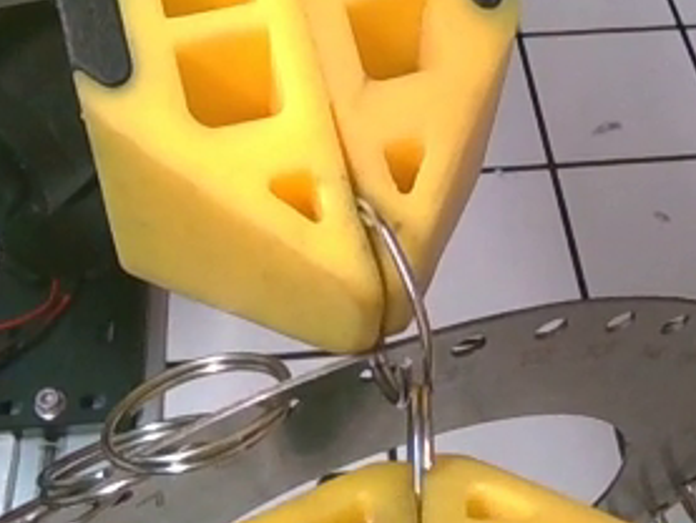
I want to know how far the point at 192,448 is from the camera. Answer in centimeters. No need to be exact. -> I'd estimate 13 cm.
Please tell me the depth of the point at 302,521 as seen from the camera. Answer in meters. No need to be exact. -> 0.08 m, roughly.
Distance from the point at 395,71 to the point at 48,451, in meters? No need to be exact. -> Approximately 0.36 m.
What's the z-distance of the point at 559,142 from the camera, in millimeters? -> Somewhere near 532 mm.
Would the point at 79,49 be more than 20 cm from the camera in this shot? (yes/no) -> no
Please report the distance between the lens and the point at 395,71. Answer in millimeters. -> Somewhere near 117 mm.
